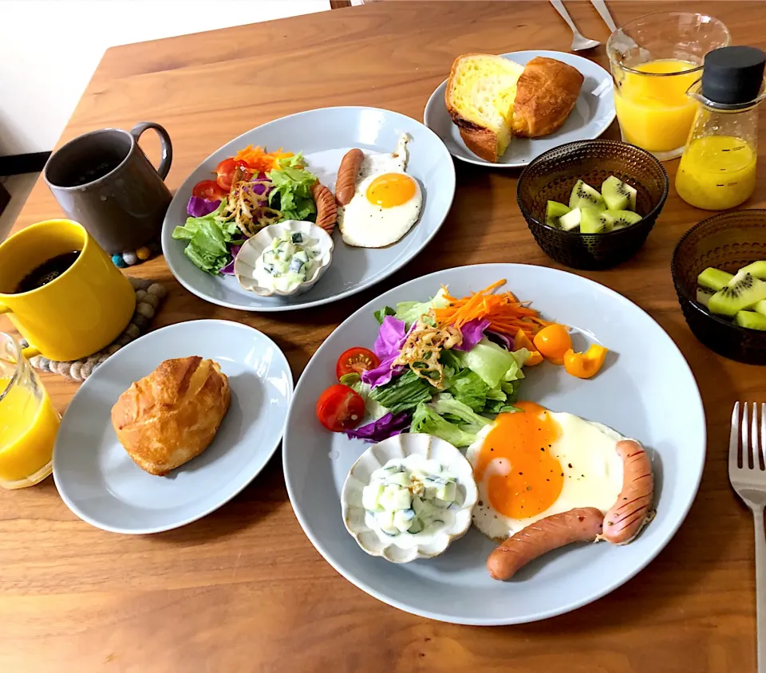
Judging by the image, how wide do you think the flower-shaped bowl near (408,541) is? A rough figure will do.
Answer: 81 mm, roughly.
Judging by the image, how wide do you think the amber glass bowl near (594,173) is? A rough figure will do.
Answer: 105 mm, roughly.
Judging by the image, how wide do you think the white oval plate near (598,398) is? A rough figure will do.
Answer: 253 mm, roughly.
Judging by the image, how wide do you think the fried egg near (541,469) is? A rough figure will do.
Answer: 92 mm, roughly.
